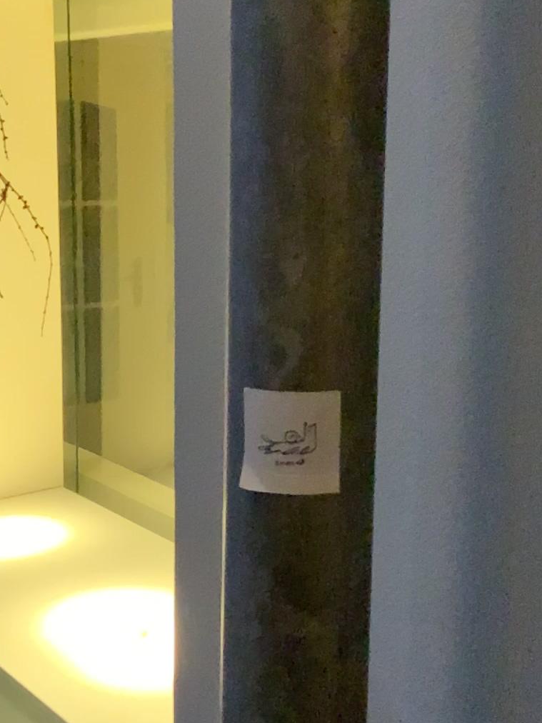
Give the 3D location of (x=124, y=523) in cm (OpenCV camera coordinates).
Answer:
(-30, 33, 235)

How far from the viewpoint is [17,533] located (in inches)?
88.8

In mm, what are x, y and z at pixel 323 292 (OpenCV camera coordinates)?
(24, -32, 519)

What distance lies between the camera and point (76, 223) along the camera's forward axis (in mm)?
2256

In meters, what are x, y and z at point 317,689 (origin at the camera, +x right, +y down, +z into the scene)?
(0.02, 0.16, 0.56)

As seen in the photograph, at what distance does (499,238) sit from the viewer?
61 centimetres

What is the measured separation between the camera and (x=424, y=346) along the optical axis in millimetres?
667

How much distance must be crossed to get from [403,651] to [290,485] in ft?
0.73

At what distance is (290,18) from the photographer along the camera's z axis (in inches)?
19.7

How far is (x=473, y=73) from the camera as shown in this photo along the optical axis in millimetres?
612

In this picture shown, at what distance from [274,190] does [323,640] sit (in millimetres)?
217

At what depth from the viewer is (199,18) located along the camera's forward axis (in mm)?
838

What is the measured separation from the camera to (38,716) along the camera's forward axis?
1723 millimetres

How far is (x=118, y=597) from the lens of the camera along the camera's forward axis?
1962 mm
